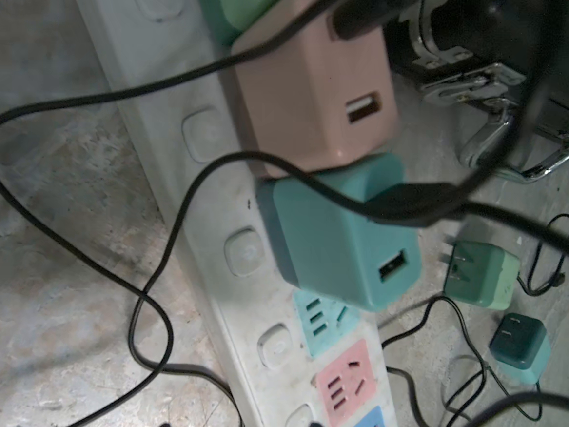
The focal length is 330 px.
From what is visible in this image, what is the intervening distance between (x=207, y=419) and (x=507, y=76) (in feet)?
0.706

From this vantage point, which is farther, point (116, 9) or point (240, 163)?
point (240, 163)

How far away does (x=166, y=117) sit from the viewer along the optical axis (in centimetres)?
10.6

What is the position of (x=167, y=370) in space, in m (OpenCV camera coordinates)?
(-0.053, 0.066, 0.136)

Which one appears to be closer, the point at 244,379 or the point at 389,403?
the point at 244,379

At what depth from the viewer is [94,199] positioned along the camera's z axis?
0.390 ft

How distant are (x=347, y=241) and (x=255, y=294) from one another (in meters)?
0.051

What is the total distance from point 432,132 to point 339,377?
0.160 metres

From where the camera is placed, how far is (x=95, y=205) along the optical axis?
119mm

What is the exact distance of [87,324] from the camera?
0.389ft

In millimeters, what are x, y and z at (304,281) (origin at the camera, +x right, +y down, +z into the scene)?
(6, 24, 119)

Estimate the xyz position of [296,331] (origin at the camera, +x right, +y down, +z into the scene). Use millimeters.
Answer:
(4, 49, 143)

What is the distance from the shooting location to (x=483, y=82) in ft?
0.602

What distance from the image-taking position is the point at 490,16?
15.3 cm

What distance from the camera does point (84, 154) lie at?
0.116 m

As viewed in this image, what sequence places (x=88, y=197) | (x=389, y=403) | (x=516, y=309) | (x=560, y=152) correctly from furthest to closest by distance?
(x=516, y=309)
(x=560, y=152)
(x=389, y=403)
(x=88, y=197)

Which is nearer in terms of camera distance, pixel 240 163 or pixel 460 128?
pixel 240 163

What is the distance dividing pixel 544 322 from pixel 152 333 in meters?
0.402

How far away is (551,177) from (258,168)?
33.4cm

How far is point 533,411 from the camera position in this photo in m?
0.377

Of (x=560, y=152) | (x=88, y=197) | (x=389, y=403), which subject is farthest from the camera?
(x=560, y=152)

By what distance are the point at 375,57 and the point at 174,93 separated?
2.37 inches

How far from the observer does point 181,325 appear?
141mm
